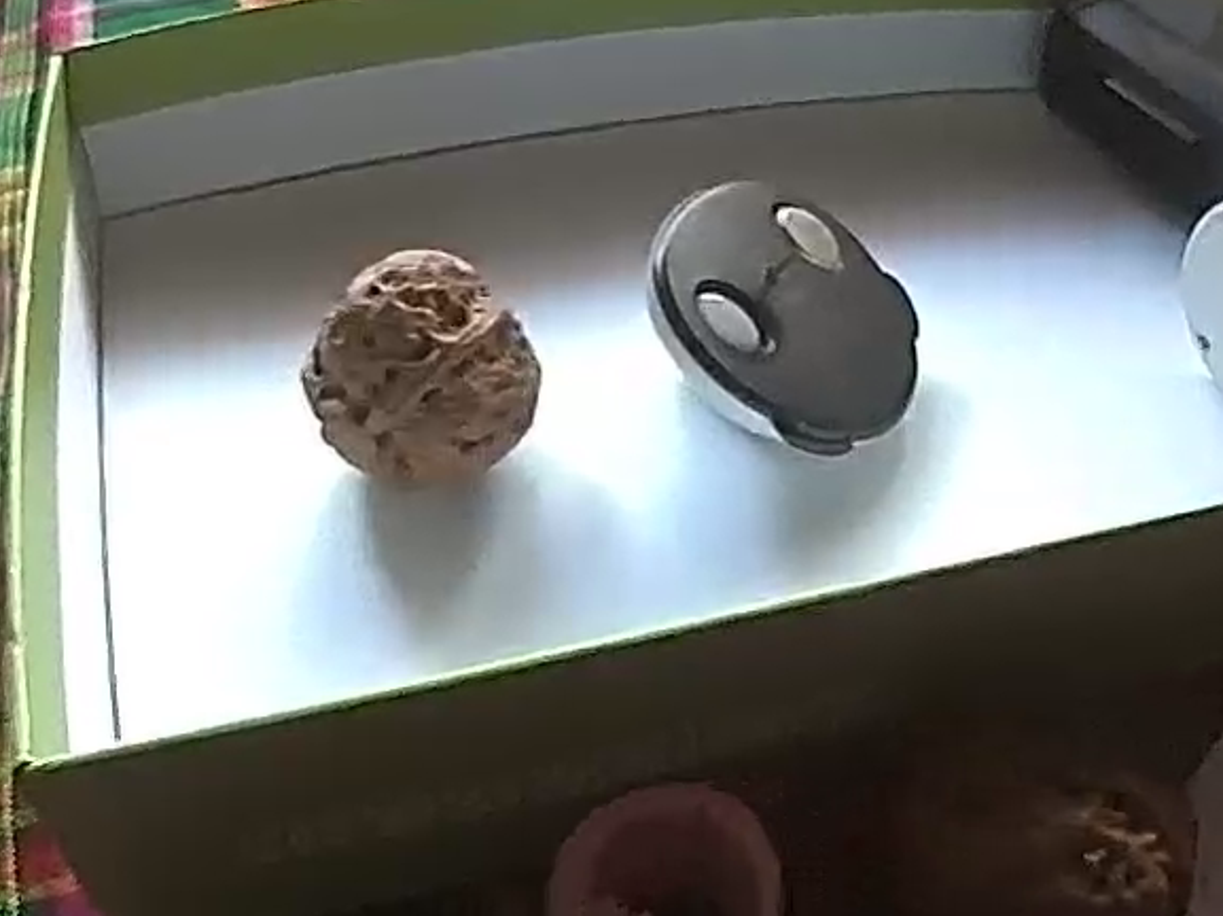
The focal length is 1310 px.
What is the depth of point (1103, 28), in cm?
22.1
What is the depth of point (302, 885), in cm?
12.2
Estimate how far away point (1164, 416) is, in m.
0.18
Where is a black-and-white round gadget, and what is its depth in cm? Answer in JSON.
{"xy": [787, 323], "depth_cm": 16.5}
